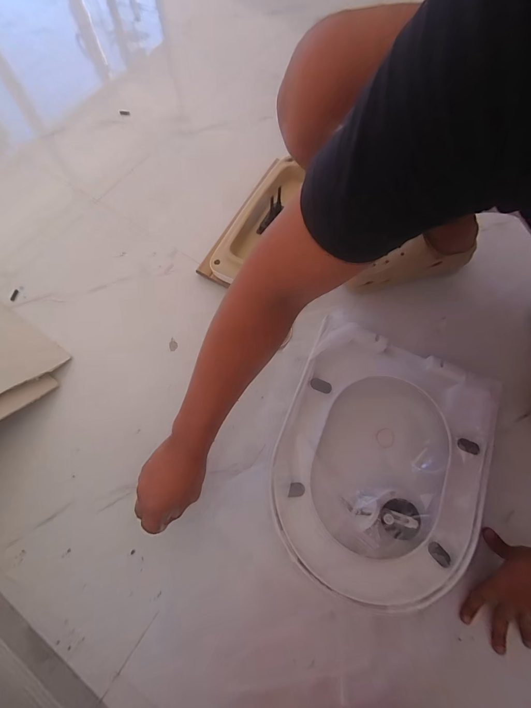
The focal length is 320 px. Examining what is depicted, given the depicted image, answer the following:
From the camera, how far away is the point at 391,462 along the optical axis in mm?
526

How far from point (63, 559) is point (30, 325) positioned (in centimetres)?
39.9

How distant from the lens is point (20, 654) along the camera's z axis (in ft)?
1.324

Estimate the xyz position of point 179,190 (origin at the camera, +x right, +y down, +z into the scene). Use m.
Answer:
(-0.198, -0.376, 0.726)

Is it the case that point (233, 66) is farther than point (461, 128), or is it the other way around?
point (233, 66)

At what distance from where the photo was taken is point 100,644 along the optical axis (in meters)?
0.439

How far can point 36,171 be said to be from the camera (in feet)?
2.321

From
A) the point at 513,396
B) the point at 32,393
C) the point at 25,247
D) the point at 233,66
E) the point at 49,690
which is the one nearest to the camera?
the point at 49,690

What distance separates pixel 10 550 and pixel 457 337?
853 millimetres

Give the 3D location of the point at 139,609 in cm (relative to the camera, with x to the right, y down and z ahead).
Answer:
(-18.3, 37.0, 45.6)

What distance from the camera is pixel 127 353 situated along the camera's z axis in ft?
1.926

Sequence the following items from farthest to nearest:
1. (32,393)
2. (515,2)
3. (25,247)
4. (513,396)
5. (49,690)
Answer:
(25,247) → (513,396) → (32,393) → (49,690) → (515,2)

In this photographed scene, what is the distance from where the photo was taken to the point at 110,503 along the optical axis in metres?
0.500

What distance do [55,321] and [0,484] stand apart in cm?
28.6

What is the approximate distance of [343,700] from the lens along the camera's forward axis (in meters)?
0.407

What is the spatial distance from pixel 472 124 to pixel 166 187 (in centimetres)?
68.8

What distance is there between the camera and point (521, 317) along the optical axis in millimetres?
606

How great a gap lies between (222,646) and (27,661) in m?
0.253

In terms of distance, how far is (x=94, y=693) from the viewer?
1.378 feet

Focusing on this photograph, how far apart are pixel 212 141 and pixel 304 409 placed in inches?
27.06

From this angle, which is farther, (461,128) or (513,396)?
(513,396)

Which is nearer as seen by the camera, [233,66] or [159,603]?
[159,603]

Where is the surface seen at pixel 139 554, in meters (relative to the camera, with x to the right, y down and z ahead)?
(-0.192, 0.306, 0.481)
